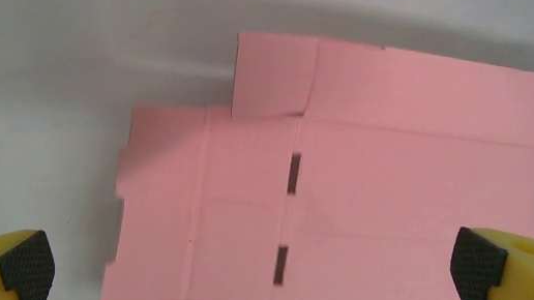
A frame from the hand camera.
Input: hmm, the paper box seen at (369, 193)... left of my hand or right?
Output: right
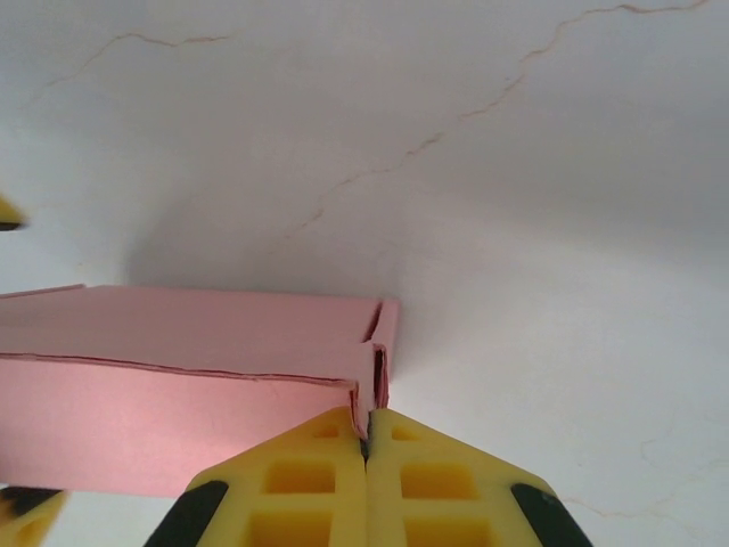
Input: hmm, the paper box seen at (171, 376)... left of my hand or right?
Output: left
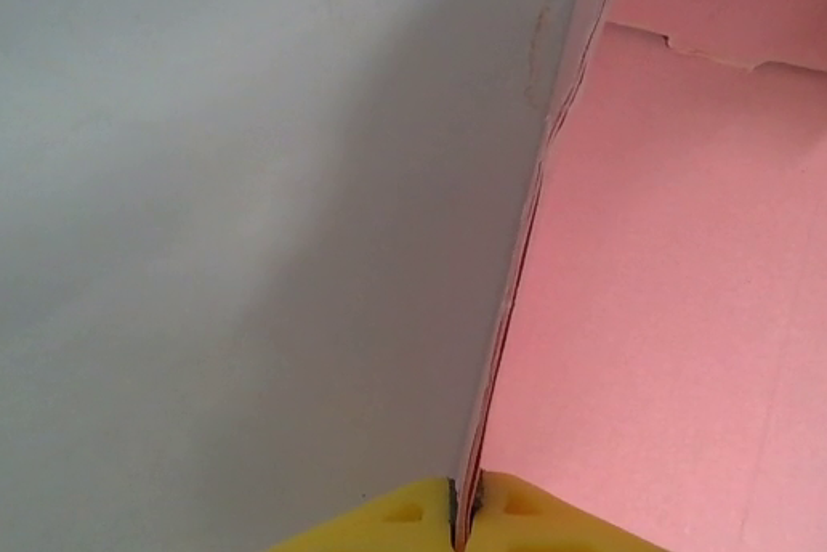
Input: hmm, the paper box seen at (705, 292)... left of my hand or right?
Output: right
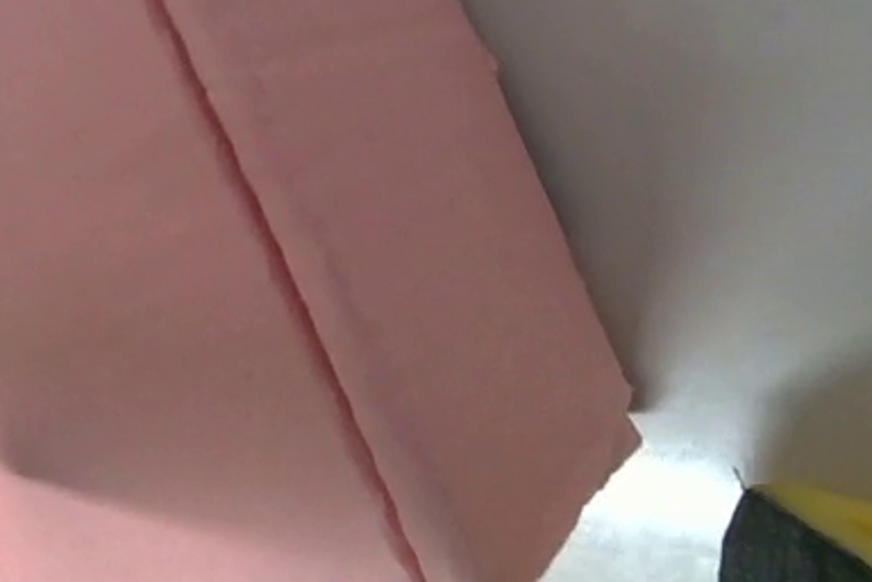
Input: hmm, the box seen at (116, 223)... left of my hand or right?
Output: left
